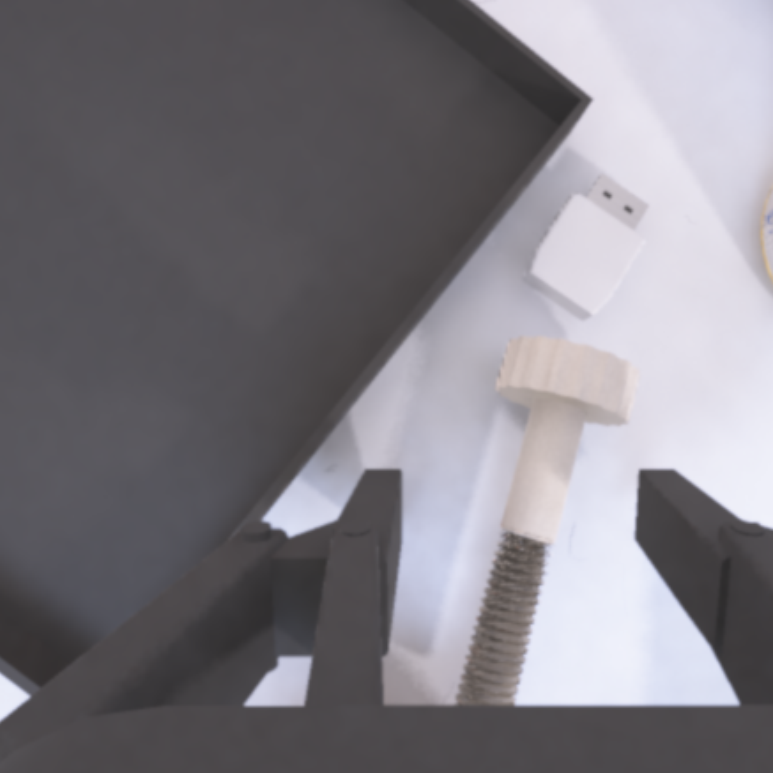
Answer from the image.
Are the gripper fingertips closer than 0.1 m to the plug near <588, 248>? Yes
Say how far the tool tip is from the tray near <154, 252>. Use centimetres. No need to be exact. 10 cm
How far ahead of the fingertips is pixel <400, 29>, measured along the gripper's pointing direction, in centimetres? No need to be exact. 4 cm
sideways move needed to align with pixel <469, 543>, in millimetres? 10 mm to the left
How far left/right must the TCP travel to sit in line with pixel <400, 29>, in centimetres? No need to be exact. 3 cm to the left
